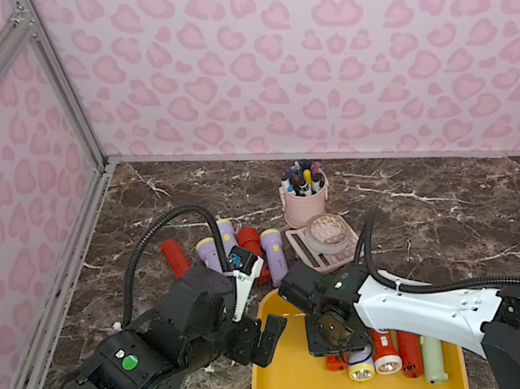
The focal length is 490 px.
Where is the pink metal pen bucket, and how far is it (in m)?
(301, 213), 1.074 m
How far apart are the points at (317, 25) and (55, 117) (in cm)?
61.0
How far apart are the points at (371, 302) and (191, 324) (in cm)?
21.8
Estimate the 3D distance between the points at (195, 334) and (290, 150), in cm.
76.1
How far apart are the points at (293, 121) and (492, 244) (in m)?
0.53
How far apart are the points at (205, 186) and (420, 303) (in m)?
0.73
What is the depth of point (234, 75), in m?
1.09
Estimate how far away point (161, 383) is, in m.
0.50
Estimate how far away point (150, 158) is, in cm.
126.4
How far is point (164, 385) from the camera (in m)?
0.51
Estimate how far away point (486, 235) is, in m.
1.08
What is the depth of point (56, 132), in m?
1.10
